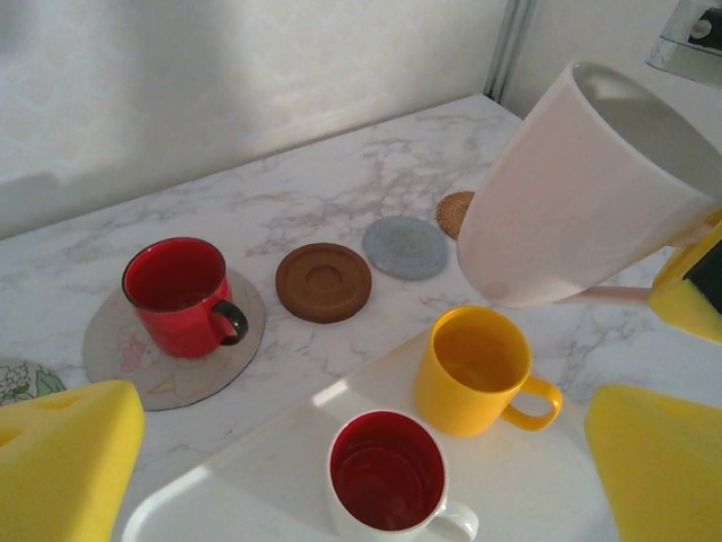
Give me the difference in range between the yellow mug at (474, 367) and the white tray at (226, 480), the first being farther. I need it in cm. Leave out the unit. 6
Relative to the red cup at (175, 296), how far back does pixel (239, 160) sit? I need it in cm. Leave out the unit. 19
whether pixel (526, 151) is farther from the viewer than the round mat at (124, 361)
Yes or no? No
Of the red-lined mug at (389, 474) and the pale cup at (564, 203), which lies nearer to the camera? pale cup
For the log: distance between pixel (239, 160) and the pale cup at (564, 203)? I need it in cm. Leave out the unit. 56
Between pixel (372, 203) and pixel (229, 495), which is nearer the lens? pixel (229, 495)
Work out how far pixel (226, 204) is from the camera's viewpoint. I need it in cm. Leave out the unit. 59
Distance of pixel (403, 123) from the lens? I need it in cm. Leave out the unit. 75
